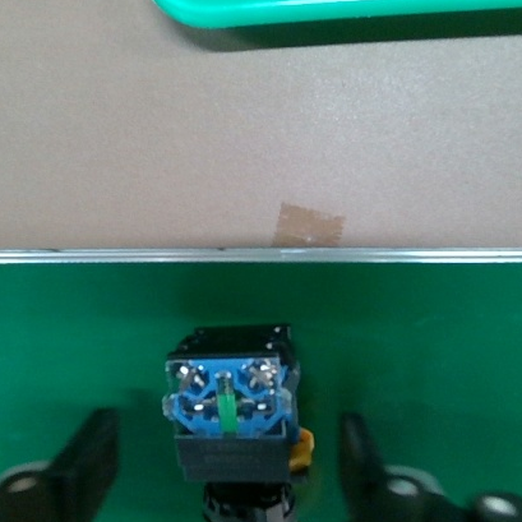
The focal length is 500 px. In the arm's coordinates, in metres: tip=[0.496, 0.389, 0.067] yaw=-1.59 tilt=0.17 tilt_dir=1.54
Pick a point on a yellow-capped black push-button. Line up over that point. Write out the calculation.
Yellow-capped black push-button: at (229, 425)
Where the gripper would land: (231, 433)
Gap right in the image ≈ 0.007 m
Gap up in the image ≈ 0.017 m
Image right, in the arm's axes = (cos(yaw), sin(yaw)) = (cos(-1.59), sin(-1.59)) = (-0.019, -1.000)
Image up, in the arm's axes = (-sin(yaw), cos(yaw)) = (1.000, -0.019)
Move = gap right * image right + gap up * image up = 0.007 * (-0.019, -1.000) + 0.017 * (1.000, -0.019) = (0.017, -0.007) m
New position = tip + move = (0.496, 0.389) + (0.017, -0.007) = (0.513, 0.382) m
Length of the move = sqrt(0.017^2 + (-0.007)^2) = 0.018 m
Lined up before moving (within 0.02 m)? 0.018 < 0.02, so yes
